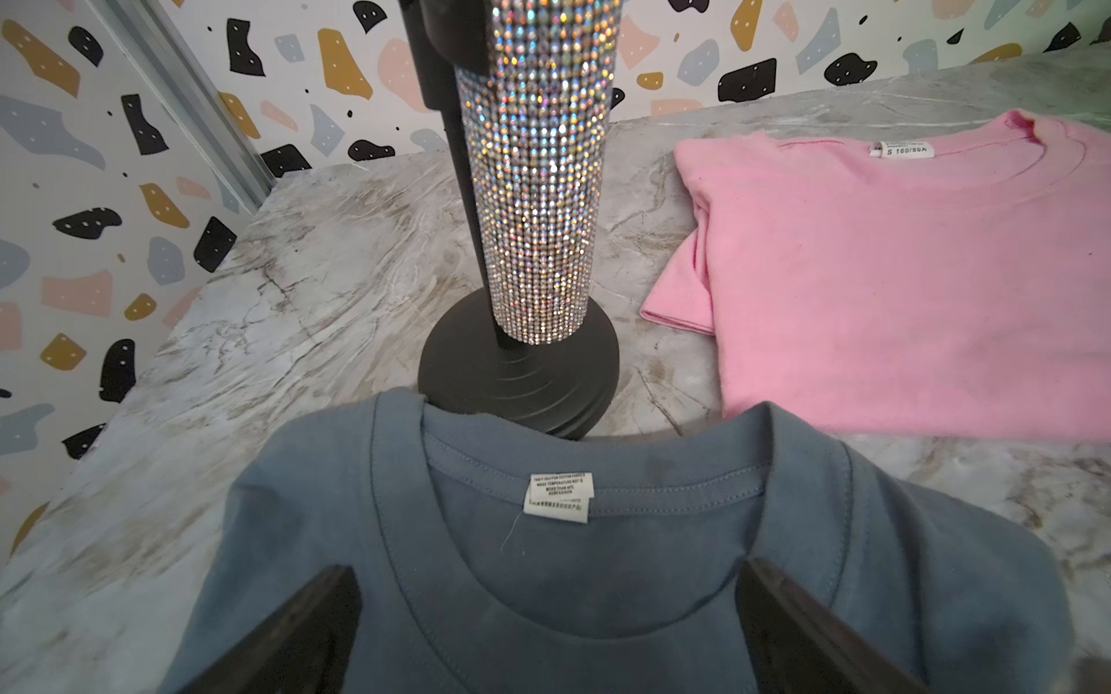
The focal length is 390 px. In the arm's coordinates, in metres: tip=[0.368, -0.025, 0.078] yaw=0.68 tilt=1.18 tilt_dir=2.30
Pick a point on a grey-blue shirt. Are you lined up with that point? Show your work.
Grey-blue shirt: pixel (507, 601)
Going straight down, the gripper lands at: (566, 615)
Offset right in the picture: about -0.021 m
Offset up in the picture: about 0.004 m
Picture right, in the arm's axes = (cos(yaw), sin(yaw)) = (cos(0.68), sin(0.68)) = (0.778, 0.629)
Picture up, in the arm's axes = (-sin(yaw), cos(yaw)) = (-0.629, 0.778)
Move = offset right * picture right + offset up * picture up = -0.021 * (0.778, 0.629) + 0.004 * (-0.629, 0.778) = (-0.019, -0.010) m
Target = tip + move = (0.368, -0.025) + (-0.019, -0.010) = (0.349, -0.035) m
Distance to move = sqrt((-0.019)^2 + (-0.010)^2) = 0.021 m
Lined up (within 0.02 m)? 0.021 >= 0.02, so no
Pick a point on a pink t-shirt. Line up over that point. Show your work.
Pink t-shirt: pixel (897, 290)
Going straight down, the gripper lands at: (566, 615)
Offset right in the picture: about 0.173 m
Offset up in the picture: about 0.130 m
Picture right, in the arm's axes = (cos(yaw), sin(yaw)) = (cos(0.68), sin(0.68)) = (0.778, 0.629)
Picture up, in the arm's axes = (-sin(yaw), cos(yaw)) = (-0.629, 0.778)
Move = offset right * picture right + offset up * picture up = 0.173 * (0.778, 0.629) + 0.130 * (-0.629, 0.778) = (0.053, 0.210) m
Target = tip + move = (0.368, -0.025) + (0.053, 0.210) = (0.421, 0.185) m
Distance to move = sqrt(0.053^2 + 0.210^2) = 0.217 m
Lined up already (within 0.02 m)? 0.217 >= 0.02, so no
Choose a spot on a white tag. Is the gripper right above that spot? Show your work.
White tag: pixel (889, 148)
Going straight down, the gripper lands at: (566, 615)
Offset right in the picture: about 0.235 m
Offset up in the picture: about 0.259 m
Picture right, in the arm's axes = (cos(yaw), sin(yaw)) = (cos(0.68), sin(0.68)) = (0.778, 0.629)
Picture up, in the arm's axes = (-sin(yaw), cos(yaw)) = (-0.629, 0.778)
Move = offset right * picture right + offset up * picture up = 0.235 * (0.778, 0.629) + 0.259 * (-0.629, 0.778) = (0.020, 0.349) m
Target = tip + move = (0.368, -0.025) + (0.020, 0.349) = (0.388, 0.324) m
Distance to move = sqrt(0.020^2 + 0.349^2) = 0.350 m
Lined up (within 0.02 m)? 0.350 >= 0.02, so no
